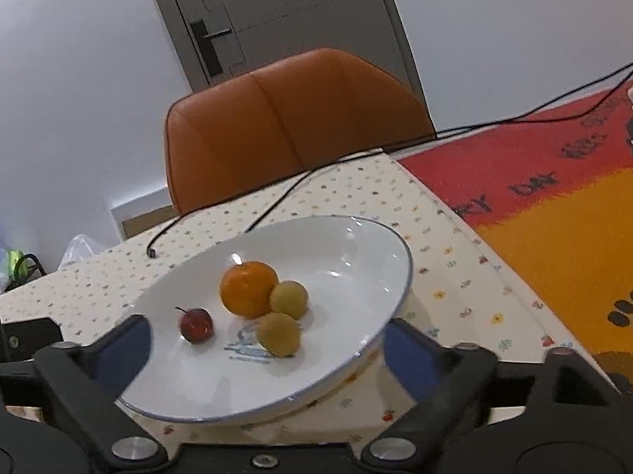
Quick one: in the image, is the orange at pixel (247, 284) right of the white plate at pixel (355, 265) or left of it? Return JSON. Answer: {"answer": "left"}
To move the orange at pixel (247, 284) onto the spot where the dull olive-green fruit at pixel (289, 297) is, which way and how far in camera left/right, up/down and forward/back? (Unit: m) Count left and down and forward as positive. Return JSON. Answer: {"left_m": -0.028, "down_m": 0.006, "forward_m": -0.015}
For grasp planning: is the width of the orange at pixel (247, 284) less than 0.02 m? Return JSON. Answer: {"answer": false}
